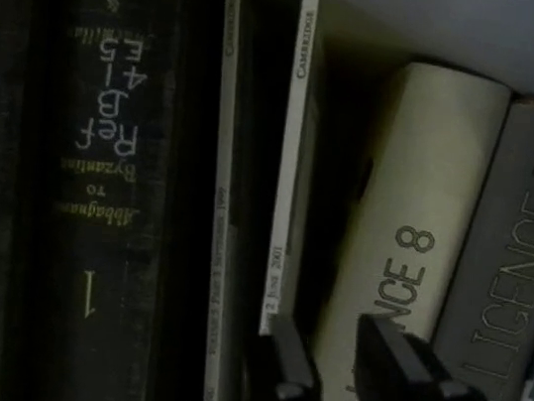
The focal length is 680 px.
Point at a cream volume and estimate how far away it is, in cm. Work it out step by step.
Location: (411, 182)
Opposite edges: (341, 254), (446, 289)
Apparent size = √((446 − 341)² + (289 − 254)²) = 111 px
Real size ≈ 4.3 cm
Depth = focal length × real size ÷ apparent size = 680 × 4.3 ÷ 111 = 26.3 cm
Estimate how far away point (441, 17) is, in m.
0.220
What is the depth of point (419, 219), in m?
0.269
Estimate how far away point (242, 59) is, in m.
0.258
